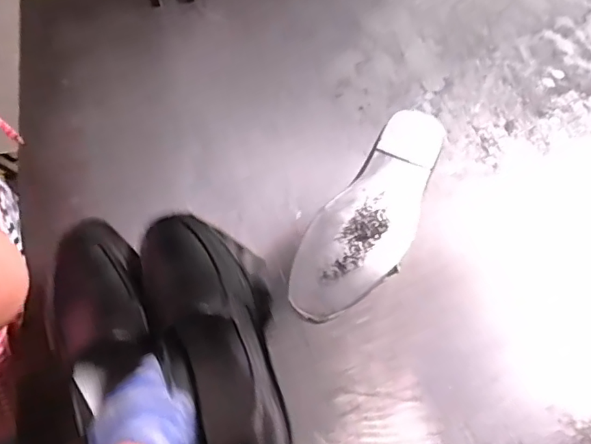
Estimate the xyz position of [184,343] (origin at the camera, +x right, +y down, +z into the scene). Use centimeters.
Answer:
(-11.7, 12.8, 53.1)

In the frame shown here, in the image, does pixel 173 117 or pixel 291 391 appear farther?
pixel 173 117

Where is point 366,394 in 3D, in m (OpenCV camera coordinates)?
(0.081, 0.200, 0.591)

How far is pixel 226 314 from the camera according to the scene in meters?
0.473

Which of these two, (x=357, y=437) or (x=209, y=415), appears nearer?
(x=209, y=415)

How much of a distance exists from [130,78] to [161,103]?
0.331ft

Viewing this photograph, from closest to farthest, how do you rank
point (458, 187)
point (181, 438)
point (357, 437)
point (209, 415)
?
point (181, 438) → point (209, 415) → point (357, 437) → point (458, 187)

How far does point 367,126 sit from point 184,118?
0.306 meters

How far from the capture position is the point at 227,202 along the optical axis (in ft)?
2.441

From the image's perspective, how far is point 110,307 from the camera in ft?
1.662

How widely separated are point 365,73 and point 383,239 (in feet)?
1.629

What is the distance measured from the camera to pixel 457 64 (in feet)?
3.006

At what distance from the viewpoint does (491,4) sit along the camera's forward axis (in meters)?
0.979

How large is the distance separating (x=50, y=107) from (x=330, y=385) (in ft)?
2.223

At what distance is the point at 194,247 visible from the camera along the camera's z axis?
1.835 feet

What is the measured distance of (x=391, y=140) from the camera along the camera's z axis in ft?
1.929

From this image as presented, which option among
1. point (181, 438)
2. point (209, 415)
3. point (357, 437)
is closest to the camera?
point (181, 438)

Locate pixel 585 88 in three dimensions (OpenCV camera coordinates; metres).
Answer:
(0.494, -0.228, 0.891)

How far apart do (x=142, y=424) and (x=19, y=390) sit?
320 mm

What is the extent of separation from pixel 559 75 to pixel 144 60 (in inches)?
29.33

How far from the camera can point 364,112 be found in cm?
85.1

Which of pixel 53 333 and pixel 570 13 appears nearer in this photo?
pixel 53 333

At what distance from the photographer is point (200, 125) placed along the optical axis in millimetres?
837
